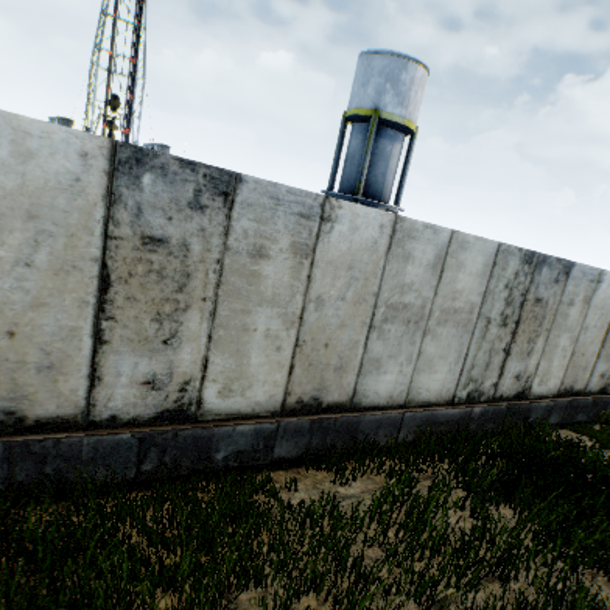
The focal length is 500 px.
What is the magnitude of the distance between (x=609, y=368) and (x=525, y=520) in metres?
7.01

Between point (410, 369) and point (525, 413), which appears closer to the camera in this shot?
point (410, 369)

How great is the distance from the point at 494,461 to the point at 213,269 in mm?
5853

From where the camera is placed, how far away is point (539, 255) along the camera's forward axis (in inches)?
354

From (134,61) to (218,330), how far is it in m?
69.7

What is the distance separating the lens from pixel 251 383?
249 inches

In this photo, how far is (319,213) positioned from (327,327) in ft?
4.98

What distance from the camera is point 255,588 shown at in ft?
15.0

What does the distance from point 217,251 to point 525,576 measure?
519cm

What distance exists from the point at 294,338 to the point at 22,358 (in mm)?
3062

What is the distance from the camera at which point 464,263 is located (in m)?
7.94

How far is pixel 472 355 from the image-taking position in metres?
8.72

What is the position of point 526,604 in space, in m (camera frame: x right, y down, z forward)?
(2.26, 3.06, 4.72)

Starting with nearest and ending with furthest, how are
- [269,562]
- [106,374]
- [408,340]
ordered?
[269,562] < [106,374] < [408,340]

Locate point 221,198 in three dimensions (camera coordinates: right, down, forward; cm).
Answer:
(-88, -112, 552)

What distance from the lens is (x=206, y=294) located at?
569 centimetres

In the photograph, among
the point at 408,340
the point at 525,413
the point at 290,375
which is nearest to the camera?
the point at 290,375

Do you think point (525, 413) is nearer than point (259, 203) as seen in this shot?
No

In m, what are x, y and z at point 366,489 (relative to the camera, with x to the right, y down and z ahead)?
(0.89, 2.66, 6.90)

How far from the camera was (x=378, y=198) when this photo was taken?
2954 centimetres

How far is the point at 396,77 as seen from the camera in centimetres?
2784

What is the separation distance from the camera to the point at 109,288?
512cm
